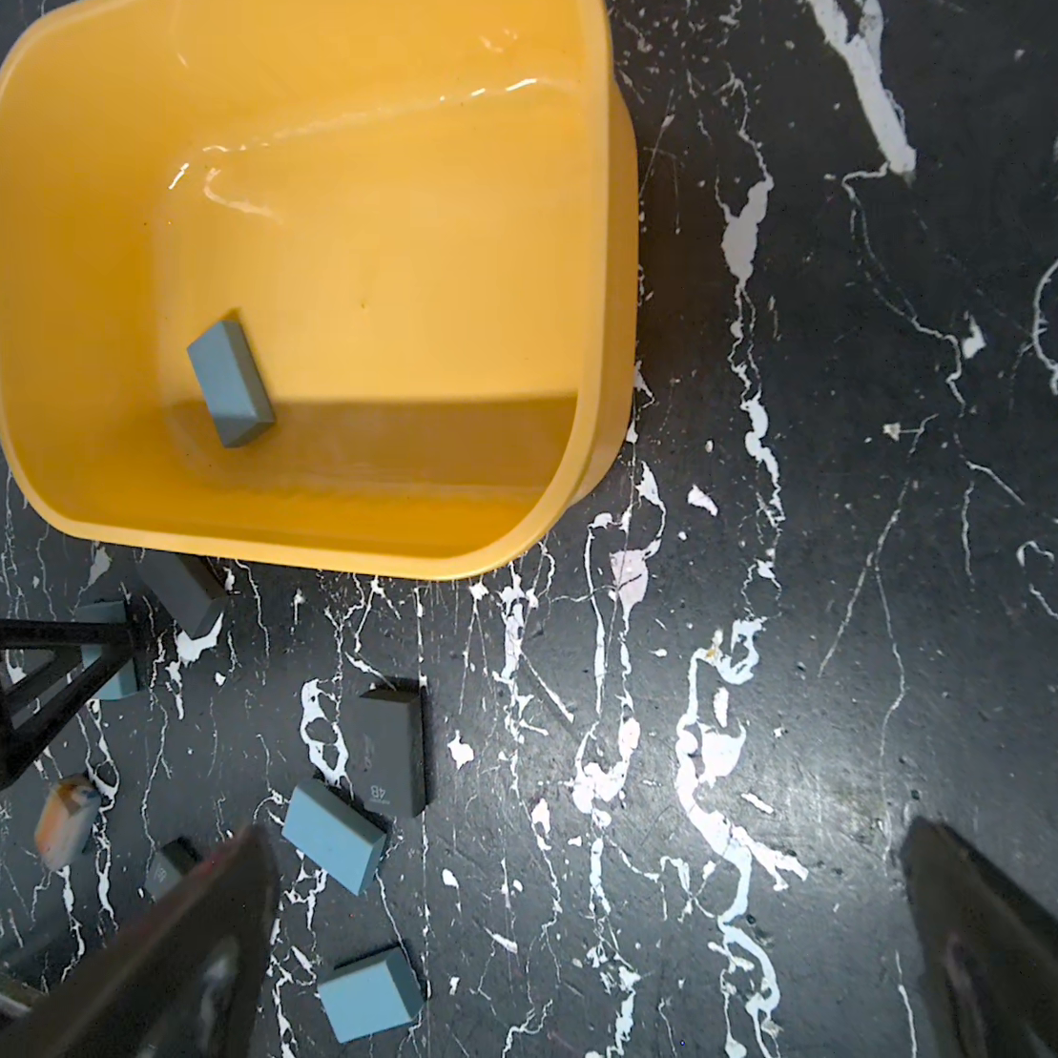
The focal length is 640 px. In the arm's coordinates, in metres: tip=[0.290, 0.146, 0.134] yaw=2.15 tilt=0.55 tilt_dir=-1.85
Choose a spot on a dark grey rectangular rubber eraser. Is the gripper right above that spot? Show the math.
Dark grey rectangular rubber eraser: pixel (385, 714)
Going straight down, the gripper lands at: (742, 641)
Error right in the image ≈ -0.136 m
Error up in the image ≈ -0.039 m
Image right, in the arm's axes = (cos(yaw), sin(yaw)) = (cos(2.15), sin(2.15)) = (-0.547, 0.837)
Image up, in the arm's axes = (-sin(yaw), cos(yaw)) = (-0.837, -0.547)
Move = error right × image right + error up × image up = -0.136 × (-0.547, 0.837) + (-0.039) × (-0.837, -0.547) = (0.107, -0.092) m
Goal = tip + move = (0.290, 0.146) + (0.107, -0.092) = (0.397, 0.054) m
Distance to move = √(0.107² + (-0.092)²) = 0.141 m
Lined up (within 0.02 m)? 0.141 ≥ 0.02, so no
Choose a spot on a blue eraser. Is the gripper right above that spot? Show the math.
Blue eraser: pixel (334, 837)
Going straight down, the gripper lands at: (742, 641)
Error right in the image ≈ -0.165 m
Error up in the image ≈ -0.093 m
Image right, in the arm's axes = (cos(yaw), sin(yaw)) = (cos(2.15), sin(2.15)) = (-0.547, 0.837)
Image up, in the arm's axes = (-sin(yaw), cos(yaw)) = (-0.837, -0.547)
Move = error right × image right + error up × image up = -0.165 × (-0.547, 0.837) + (-0.093) × (-0.837, -0.547) = (0.168, -0.087) m
Goal = tip + move = (0.290, 0.146) + (0.168, -0.087) = (0.458, 0.059) m
Distance to move = √(0.168² + (-0.087)²) = 0.189 m
Lined up (within 0.02 m)? 0.189 ≥ 0.02, so no
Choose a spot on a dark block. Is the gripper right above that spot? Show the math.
Dark block: pixel (181, 578)
Going straight down, the gripper lands at: (742, 641)
Error right in the image ≈ -0.247 m
Error up in the image ≈ 0.002 m
Image right, in the arm's axes = (cos(yaw), sin(yaw)) = (cos(2.15), sin(2.15)) = (-0.547, 0.837)
Image up, in the arm's axes = (-sin(yaw), cos(yaw)) = (-0.837, -0.547)
Move = error right × image right + error up × image up = -0.247 × (-0.547, 0.837) + 0.002 × (-0.837, -0.547) = (0.133, -0.208) m
Goal = tip + move = (0.290, 0.146) + (0.133, -0.208) = (0.423, -0.062) m
Distance to move = √(0.133² + (-0.208)²) = 0.247 m
Lined up (within 0.02 m)? 0.247 ≥ 0.02, so no
